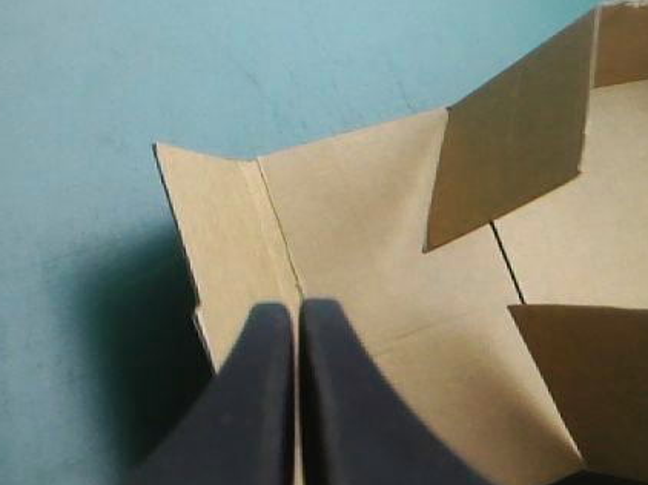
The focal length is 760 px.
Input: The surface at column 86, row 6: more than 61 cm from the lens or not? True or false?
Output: false
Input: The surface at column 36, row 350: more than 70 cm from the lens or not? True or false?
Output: false
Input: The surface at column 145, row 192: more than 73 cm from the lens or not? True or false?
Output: false
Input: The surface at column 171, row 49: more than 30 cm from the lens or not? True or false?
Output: true
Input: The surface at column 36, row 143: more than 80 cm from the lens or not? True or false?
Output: false
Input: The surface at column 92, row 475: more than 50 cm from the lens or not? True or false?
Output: false
